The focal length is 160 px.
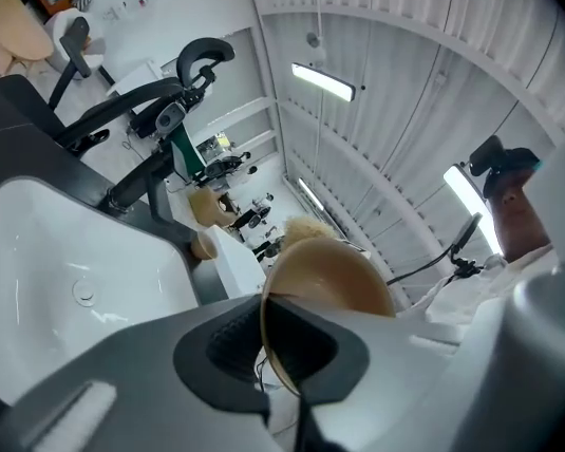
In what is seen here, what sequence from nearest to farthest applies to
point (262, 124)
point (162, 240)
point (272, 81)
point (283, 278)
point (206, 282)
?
point (283, 278)
point (162, 240)
point (206, 282)
point (272, 81)
point (262, 124)

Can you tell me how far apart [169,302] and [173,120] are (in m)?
2.353

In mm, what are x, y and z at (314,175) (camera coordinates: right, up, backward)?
(835, 1294, -4008)

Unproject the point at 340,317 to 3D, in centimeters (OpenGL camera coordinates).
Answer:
(2.9, -4.5, -7.3)

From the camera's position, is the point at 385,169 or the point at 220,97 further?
the point at 220,97

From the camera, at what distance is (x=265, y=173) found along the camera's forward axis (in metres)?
4.305

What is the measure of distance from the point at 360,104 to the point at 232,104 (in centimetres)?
263.1

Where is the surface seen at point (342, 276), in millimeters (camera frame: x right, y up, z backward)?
(59, -49, -150)

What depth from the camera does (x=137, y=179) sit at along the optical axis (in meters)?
0.225

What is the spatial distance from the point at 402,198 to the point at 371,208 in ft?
2.726

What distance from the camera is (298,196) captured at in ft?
14.060

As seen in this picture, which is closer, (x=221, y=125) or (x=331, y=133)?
(x=331, y=133)

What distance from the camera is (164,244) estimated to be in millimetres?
364

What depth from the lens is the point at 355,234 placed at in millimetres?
3530

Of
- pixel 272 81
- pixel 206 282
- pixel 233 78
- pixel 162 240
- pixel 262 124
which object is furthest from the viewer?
pixel 262 124

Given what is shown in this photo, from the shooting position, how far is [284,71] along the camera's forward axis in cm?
241.2

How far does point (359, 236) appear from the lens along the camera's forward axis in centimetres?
346.5

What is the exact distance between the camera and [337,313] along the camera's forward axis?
0.257ft

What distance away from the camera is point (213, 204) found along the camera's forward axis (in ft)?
8.322

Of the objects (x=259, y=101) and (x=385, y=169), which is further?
(x=259, y=101)

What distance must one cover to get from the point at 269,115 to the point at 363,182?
277.1 centimetres

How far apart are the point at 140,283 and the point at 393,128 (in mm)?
2463

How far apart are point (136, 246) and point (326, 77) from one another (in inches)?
93.96
